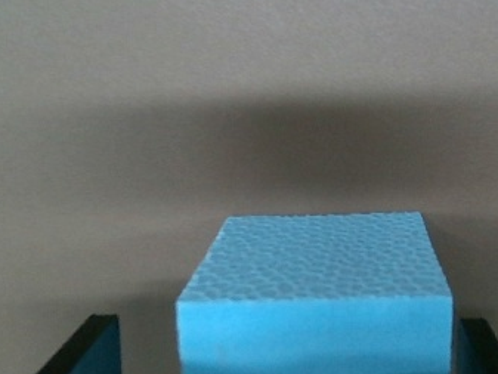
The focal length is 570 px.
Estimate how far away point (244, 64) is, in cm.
15.8
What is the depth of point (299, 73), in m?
0.158
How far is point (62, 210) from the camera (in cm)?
16.6
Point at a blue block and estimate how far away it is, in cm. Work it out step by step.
Pixel: (316, 317)
Opposite edges: (179, 337), (449, 337)
Apparent span = 449 - 179 = 270 px
Physical span ≈ 5.6 cm
Depth = focal length × physical span / apparent span = 570 × 5.6 / 270 = 11.8 cm
